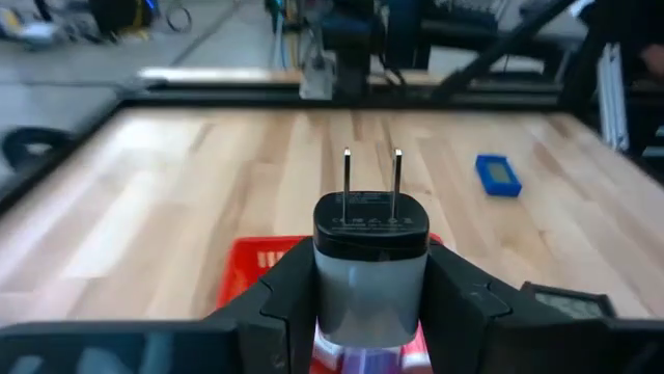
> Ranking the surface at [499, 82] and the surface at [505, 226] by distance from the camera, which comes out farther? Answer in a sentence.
Looking at the surface at [499, 82] and the surface at [505, 226], the one further back is the surface at [499, 82].
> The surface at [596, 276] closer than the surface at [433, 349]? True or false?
false
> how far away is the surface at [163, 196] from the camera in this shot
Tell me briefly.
Measured from the camera, the surface at [163, 196] is 36.4cm away.
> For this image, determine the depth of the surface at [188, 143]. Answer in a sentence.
The photo places the surface at [188, 143] at a depth of 45.0cm.
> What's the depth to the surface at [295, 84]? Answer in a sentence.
The photo places the surface at [295, 84] at a depth of 57.1cm.
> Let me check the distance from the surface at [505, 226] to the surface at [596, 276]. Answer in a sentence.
The straight-line distance between the surface at [505, 226] and the surface at [596, 276] is 8.4cm.
